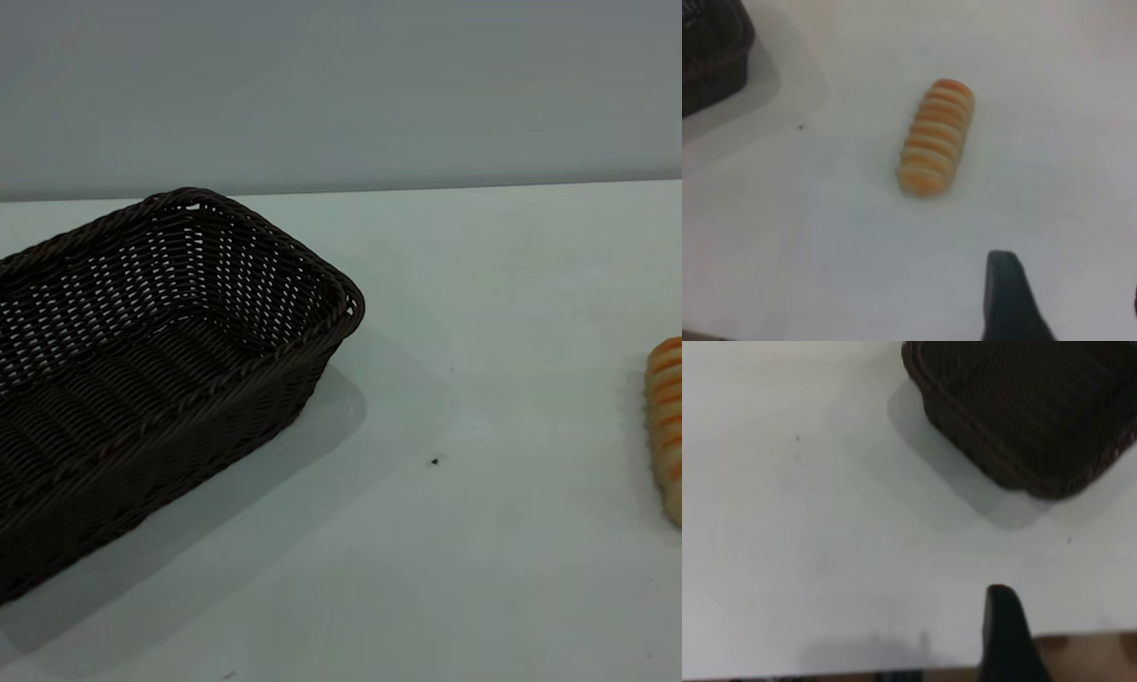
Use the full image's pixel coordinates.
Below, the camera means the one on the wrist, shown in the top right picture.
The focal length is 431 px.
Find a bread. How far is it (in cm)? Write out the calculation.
Pixel: (937, 137)
Endpoints: (917, 196), (955, 80)
Apparent size = √((955 − 917)² + (196 − 80)²) = 122 px
Physical size ≈ 14.2 cm
Distance = focal length × physical size / apparent size = 431 × 14.2 / 122 = 50.2 cm
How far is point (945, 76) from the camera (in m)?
0.546
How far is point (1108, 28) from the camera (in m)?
0.566
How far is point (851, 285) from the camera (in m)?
0.441
